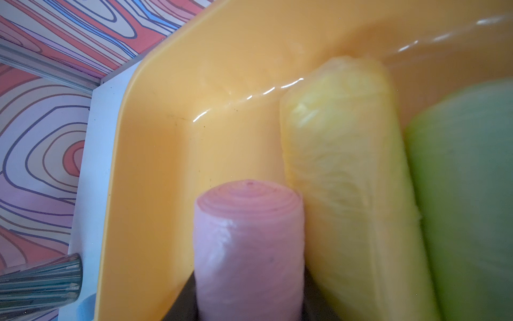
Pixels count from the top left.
Prompt: Compute the depth of the green roll @ 460,135 in camera coordinates. Give it in inches. Answer in a sentence.
Response: The estimated depth of the green roll @ 460,135 from the camera is 2.3 inches.

Prompt: Compute the depth of the yellow plastic trash-bag roll @ 344,156 in camera coordinates. Give it in inches. Answer in a sentence.
Response: The estimated depth of the yellow plastic trash-bag roll @ 344,156 from the camera is 2.7 inches.

Prompt: To point the jaws dead-on at the green roll @ 460,135, how much should they move horizontally and vertically in the gripper's own frame? Give it in inches. Answer in a sentence.
Response: Lining up the fingers on the green roll @ 460,135 means moving them 2.7 inches right and 2.7 inches up.

Prompt: how much do i slide the jaws over and up or down so they're lined up on the yellow plastic trash-bag roll @ 344,156
Give it in inches. Answer in a sentence.
Response: Aiming the tool tip at the yellow plastic trash-bag roll @ 344,156 without moving forward requires 1.4 inches right and 2.3 inches up.

